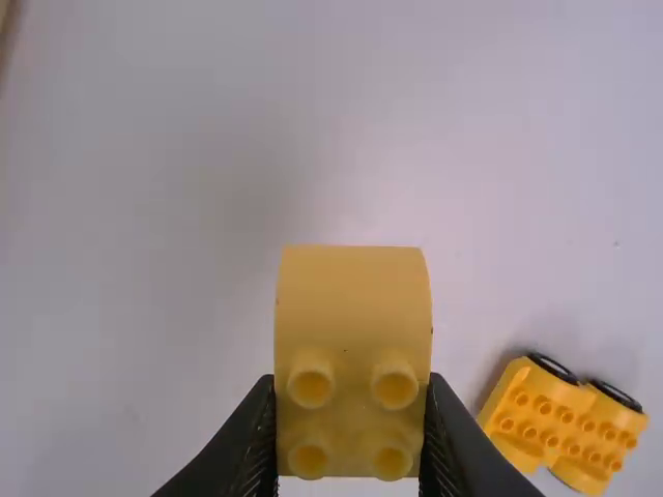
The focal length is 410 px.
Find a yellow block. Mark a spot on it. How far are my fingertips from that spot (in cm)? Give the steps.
Where the fingertips would meet: at (342, 399), depth ≈ 9.5 cm
Yellow block: at (353, 325), depth ≈ 8.5 cm
Ahead = object depth - fingertip depth = 8.5 - 9.5 = -1.0 cm
Right of the fingertips ≈ 0.2 cm
Down from the fingertips ≈ -1.9 cm
Straight-line distance = √(ahead² + right² + down²) = √((-1.0)² + 0.2² + (-1.9)²) = 2.2 cm
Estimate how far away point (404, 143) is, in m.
0.197
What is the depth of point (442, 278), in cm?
21.6
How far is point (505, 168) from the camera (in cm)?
20.7
